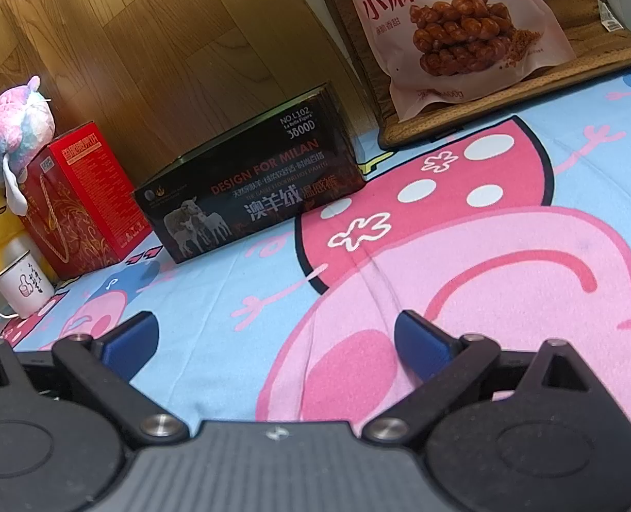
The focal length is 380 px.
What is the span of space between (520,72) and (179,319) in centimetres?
38.5

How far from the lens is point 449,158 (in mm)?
277

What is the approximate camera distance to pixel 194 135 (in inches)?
20.58

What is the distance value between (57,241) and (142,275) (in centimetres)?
25.8

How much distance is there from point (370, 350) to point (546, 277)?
0.083 m

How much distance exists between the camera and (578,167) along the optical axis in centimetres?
18.4

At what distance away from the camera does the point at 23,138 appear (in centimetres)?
43.4

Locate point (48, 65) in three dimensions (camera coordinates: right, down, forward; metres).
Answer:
(-0.437, -0.313, 0.469)

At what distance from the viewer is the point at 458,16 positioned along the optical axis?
11.88 inches

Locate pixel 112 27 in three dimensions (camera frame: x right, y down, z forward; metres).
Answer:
(-0.284, -0.326, 0.424)

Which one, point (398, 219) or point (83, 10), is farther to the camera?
point (83, 10)

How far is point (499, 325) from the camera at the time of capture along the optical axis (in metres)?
0.140

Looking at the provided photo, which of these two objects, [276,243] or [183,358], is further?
[276,243]

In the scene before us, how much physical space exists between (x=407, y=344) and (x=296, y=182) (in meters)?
0.203

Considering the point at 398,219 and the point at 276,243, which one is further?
the point at 276,243

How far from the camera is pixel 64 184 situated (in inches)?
17.37

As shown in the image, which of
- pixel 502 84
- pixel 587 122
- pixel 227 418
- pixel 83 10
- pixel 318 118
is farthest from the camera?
pixel 83 10

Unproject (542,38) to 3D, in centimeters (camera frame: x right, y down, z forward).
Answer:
(24.0, -21.1, 29.7)

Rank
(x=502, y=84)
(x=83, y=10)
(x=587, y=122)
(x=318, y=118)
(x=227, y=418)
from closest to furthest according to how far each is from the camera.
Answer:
(x=227, y=418), (x=587, y=122), (x=318, y=118), (x=502, y=84), (x=83, y=10)

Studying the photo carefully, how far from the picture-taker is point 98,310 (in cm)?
36.3

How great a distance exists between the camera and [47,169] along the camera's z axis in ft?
1.425

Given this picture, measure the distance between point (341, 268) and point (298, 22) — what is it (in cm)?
34.3

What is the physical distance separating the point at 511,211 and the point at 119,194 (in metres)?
0.513
